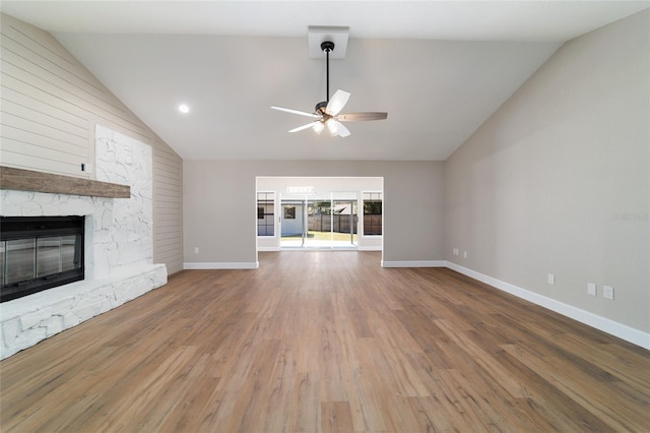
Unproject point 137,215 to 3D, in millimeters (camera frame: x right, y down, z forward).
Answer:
(-3163, -9, 4285)

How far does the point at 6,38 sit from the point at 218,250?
4.20m

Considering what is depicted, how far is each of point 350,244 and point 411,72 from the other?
6.43m

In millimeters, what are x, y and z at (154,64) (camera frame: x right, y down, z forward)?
(-2287, -2041, 3412)

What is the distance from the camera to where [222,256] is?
19.0 feet

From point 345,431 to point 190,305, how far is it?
9.23 feet

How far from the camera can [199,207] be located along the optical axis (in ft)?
18.8

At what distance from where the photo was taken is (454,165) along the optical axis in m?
5.56

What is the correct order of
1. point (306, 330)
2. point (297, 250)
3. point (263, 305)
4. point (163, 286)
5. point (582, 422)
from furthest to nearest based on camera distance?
1. point (297, 250)
2. point (163, 286)
3. point (263, 305)
4. point (306, 330)
5. point (582, 422)

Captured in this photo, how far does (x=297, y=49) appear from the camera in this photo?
127 inches

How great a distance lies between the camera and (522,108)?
3.69m

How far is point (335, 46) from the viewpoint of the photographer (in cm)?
302

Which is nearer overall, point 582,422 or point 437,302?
point 582,422

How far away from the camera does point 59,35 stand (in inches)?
119

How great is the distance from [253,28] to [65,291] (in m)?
3.72

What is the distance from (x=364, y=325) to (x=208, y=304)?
2162mm

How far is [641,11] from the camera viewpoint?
2379 mm

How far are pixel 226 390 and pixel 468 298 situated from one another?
340cm

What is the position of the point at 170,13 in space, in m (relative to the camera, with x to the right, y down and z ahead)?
(-1.55, -2.03, 2.55)

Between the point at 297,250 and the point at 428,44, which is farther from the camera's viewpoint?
the point at 297,250

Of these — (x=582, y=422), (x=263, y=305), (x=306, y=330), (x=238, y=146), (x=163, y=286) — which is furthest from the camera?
(x=238, y=146)

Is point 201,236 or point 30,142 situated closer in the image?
point 30,142

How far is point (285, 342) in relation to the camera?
2.48m
